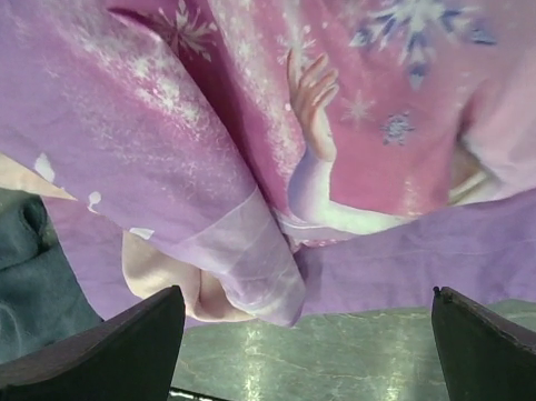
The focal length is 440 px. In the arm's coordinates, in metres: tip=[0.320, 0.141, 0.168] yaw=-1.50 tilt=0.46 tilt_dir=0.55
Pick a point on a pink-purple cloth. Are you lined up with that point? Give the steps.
Pink-purple cloth: pixel (68, 84)
Where the gripper would land: (347, 200)
Error right in the image: about -0.137 m
Error up in the image: about 0.059 m
Image right, in the arm's axes = (cos(yaw), sin(yaw)) = (cos(-1.50), sin(-1.50)) = (0.071, -0.997)
Image up, in the arm's axes = (-sin(yaw), cos(yaw)) = (0.997, 0.071)
Move = error right * image right + error up * image up = -0.137 * (0.071, -0.997) + 0.059 * (0.997, 0.071) = (0.049, 0.141) m
New position = tip + move = (0.320, 0.141) + (0.049, 0.141) = (0.369, 0.282) m
Length of the move = sqrt(0.049^2 + 0.141^2) = 0.149 m
Lined up (within 0.02 m)? 0.149 >= 0.02, so no
